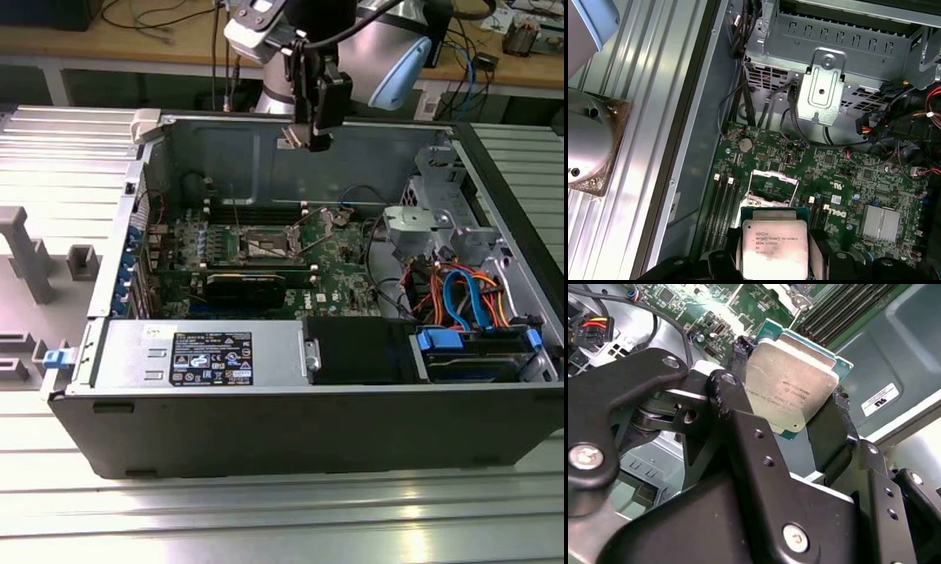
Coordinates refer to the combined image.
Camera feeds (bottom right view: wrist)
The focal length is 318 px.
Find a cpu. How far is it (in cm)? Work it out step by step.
Pixel: (792, 383)
Opposite edges: (747, 359), (823, 404)
Span in pixels = √((823 - 747)² + (404 - 359)²) = 88 px
Physical span ≈ 4.1 cm
Distance from the camera = focal length × physical span / span in pixels = 318 × 4.1 / 88 = 14.8 cm
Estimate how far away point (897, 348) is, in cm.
26.4
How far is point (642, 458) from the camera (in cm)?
32.4
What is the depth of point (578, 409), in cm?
7.3
